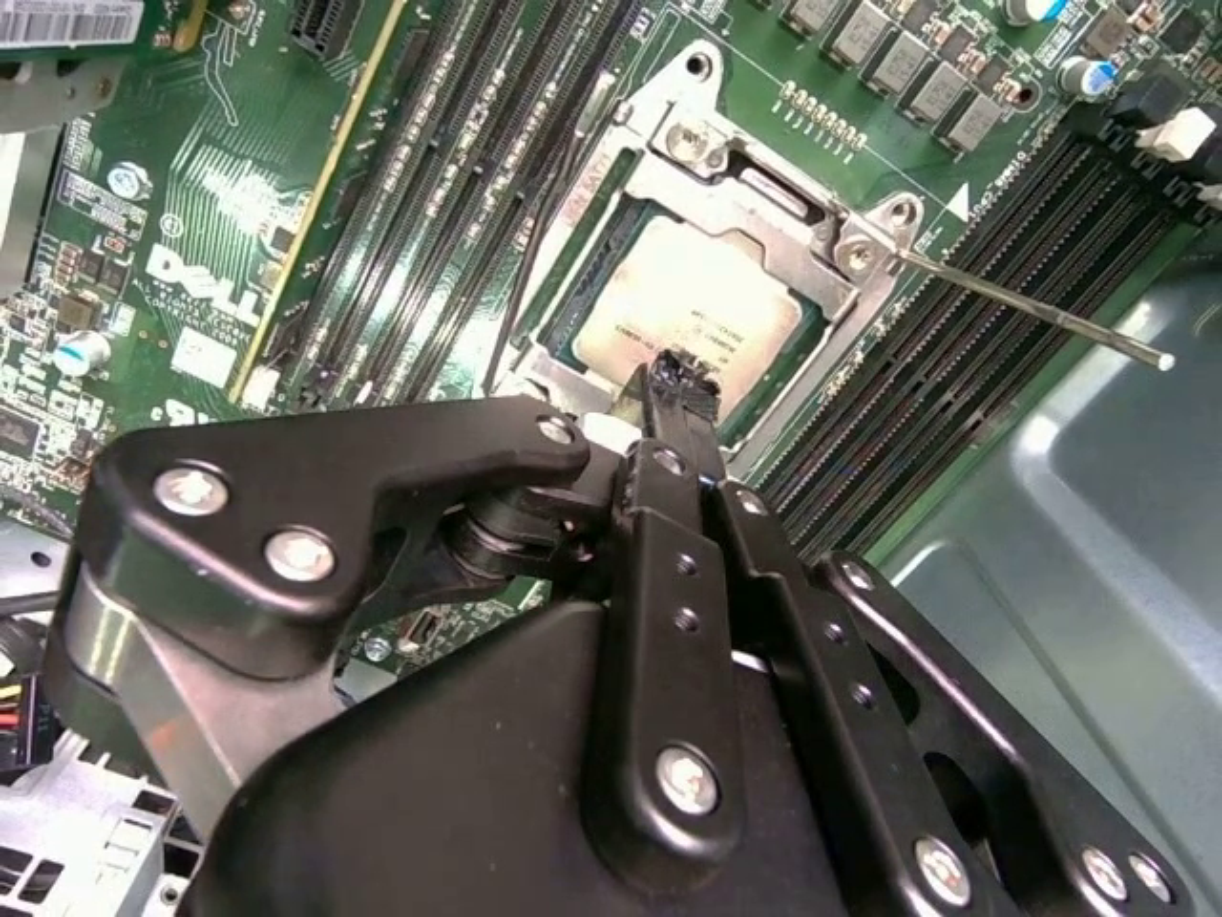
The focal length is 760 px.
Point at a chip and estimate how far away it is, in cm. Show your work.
Pixel: (694, 291)
Edges: (615, 269), (766, 370)
Apparent size = √((766 - 615)² + (370 - 269)²) = 182 px
Real size ≈ 4.3 cm
Distance from the camera = focal length × real size / apparent size = 760 × 4.3 / 182 = 18.0 cm
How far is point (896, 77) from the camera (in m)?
0.149
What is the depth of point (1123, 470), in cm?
16.9
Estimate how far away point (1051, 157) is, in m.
0.159
